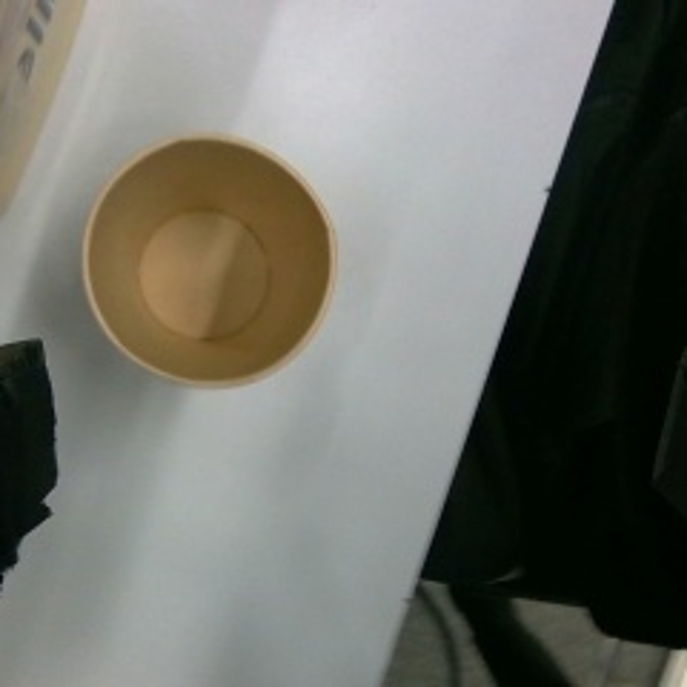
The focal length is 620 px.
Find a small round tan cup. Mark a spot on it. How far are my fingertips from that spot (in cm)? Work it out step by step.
Where the fingertips would meet: at (353, 355), depth ≈ 11.2 cm
Small round tan cup: at (210, 236), depth ≈ 25.6 cm
Forward = object depth - fingertip depth = 25.6 - 11.2 = 14.4 cm
Right of the fingertips ≈ -4.6 cm
Down from the fingertips ≈ -4.6 cm
Total distance = sqrt(forward^2 + right^2 + down^2) = sqrt(14.4^2 + (-4.6)^2 + (-4.6)^2) = 15.8 cm
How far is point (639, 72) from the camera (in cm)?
27.5
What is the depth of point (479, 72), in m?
0.273
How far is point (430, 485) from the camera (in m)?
0.282
